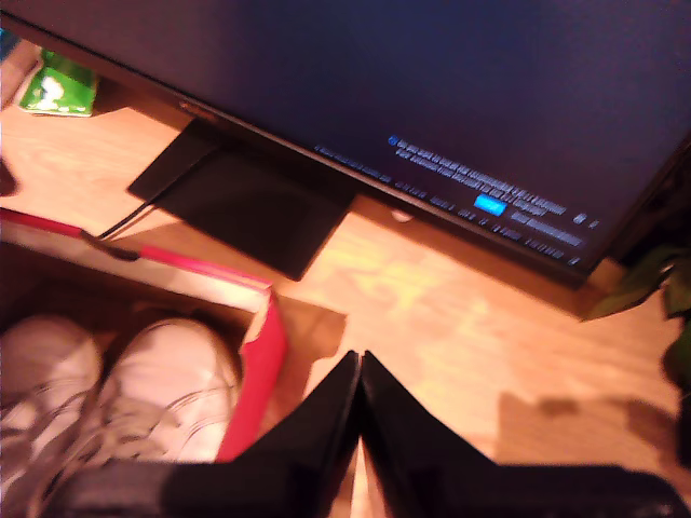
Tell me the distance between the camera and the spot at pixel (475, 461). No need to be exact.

77 mm

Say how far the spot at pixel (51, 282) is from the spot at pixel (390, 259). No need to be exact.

274 mm

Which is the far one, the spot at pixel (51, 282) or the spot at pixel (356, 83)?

The spot at pixel (51, 282)

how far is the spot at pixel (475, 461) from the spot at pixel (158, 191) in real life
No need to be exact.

434 mm

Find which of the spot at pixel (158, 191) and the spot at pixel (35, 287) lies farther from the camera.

The spot at pixel (158, 191)

